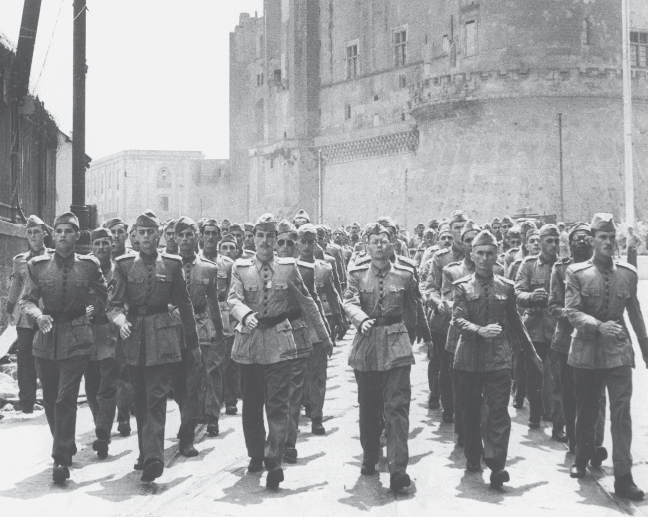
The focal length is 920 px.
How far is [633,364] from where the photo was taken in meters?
6.76

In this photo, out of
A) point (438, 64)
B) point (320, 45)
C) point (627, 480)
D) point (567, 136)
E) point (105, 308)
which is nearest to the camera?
point (627, 480)

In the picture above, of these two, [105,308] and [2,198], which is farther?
[2,198]

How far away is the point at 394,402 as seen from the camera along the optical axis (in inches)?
269

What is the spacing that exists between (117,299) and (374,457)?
236 centimetres

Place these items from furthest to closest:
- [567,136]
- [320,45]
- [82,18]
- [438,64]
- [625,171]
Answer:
1. [320,45]
2. [438,64]
3. [567,136]
4. [625,171]
5. [82,18]

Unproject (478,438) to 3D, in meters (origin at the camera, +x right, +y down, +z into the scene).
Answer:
(1.21, 1.40, 7.15)

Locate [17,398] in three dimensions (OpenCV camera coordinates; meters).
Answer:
(-3.50, 1.59, 10.44)

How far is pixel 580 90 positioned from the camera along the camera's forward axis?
128 feet

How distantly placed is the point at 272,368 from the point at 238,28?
65460 mm

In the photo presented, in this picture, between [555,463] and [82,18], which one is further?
[82,18]

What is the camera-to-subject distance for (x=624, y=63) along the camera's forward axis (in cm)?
3109

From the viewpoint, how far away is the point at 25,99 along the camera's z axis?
16703 mm

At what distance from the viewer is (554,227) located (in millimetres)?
9195

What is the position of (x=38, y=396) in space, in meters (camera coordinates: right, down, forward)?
(-3.39, 1.64, 10.89)

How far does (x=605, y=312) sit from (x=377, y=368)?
5.83 ft

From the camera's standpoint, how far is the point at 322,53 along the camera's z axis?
55875 millimetres

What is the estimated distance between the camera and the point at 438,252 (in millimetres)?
9836

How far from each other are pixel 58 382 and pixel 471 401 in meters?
3.28

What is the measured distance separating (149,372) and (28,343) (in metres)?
3.35

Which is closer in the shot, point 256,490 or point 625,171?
point 256,490

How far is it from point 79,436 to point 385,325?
344cm

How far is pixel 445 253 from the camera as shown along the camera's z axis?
984 cm
